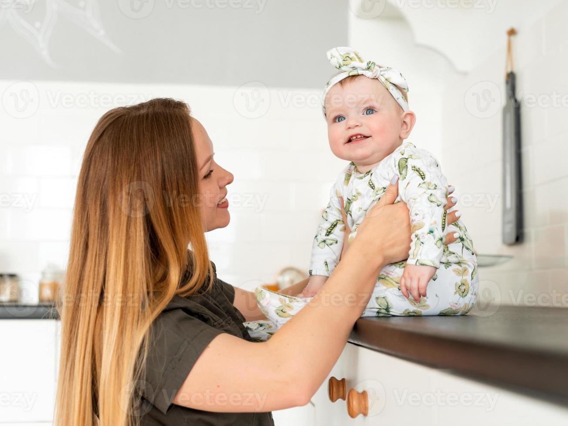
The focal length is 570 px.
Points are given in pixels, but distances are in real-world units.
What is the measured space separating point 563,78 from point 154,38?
55.1 inches

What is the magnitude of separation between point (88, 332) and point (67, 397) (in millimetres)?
115

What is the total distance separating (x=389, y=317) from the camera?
33.7 inches

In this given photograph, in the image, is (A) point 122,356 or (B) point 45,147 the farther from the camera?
(B) point 45,147

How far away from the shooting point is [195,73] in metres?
2.11

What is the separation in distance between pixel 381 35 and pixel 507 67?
0.56 m

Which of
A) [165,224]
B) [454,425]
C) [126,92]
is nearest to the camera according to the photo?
[454,425]

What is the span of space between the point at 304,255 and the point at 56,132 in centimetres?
100

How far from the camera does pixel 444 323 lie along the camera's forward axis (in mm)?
701

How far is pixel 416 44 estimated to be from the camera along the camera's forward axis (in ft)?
6.19

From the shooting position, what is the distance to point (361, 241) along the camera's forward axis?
815mm

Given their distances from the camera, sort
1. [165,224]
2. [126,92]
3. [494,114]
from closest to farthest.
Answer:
[165,224]
[494,114]
[126,92]

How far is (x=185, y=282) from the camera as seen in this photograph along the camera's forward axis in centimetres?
90

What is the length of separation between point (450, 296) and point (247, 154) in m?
1.31

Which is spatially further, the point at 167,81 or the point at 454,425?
the point at 167,81

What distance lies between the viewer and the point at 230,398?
71 cm

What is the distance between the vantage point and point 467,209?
6.22 feet

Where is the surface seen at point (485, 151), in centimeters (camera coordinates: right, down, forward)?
(64, -20, 182)

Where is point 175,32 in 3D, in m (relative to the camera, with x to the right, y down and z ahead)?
(-0.40, -0.67, 2.11)

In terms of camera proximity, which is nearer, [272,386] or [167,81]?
[272,386]

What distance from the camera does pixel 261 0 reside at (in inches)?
84.1

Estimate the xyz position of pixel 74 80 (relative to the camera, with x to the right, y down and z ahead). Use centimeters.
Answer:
(-76, -48, 207)

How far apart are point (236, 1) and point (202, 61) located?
0.26 meters
